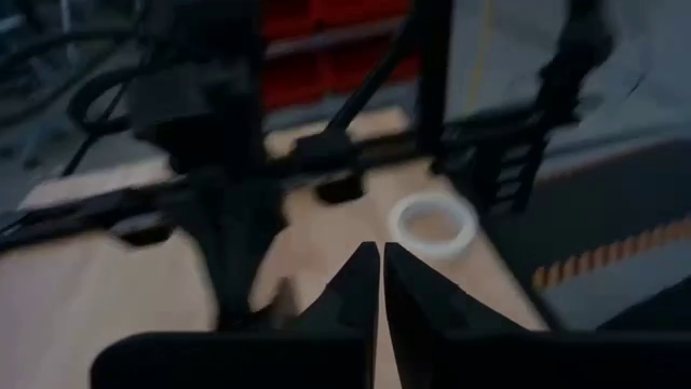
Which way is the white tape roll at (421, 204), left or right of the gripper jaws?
right
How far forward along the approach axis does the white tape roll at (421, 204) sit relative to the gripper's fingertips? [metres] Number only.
0.377
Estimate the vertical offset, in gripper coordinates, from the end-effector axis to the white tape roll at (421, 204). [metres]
down 0.128
